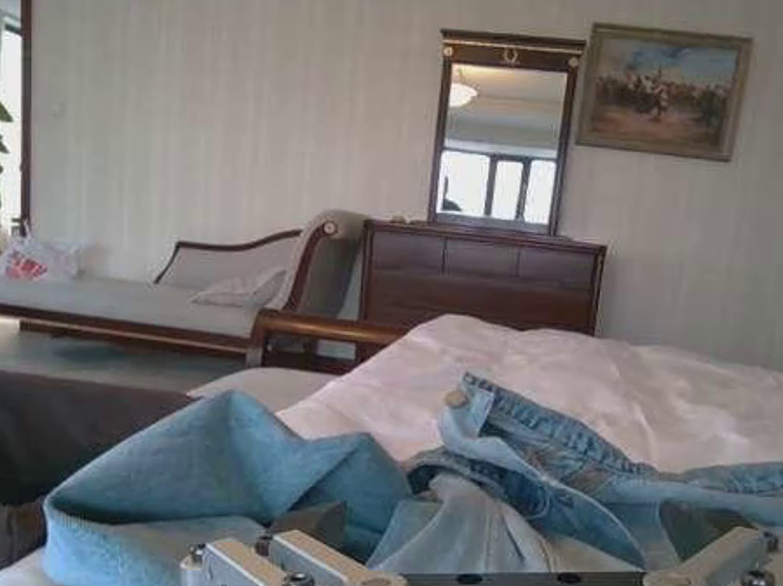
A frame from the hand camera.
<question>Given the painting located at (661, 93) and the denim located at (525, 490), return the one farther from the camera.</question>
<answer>The painting.</answer>
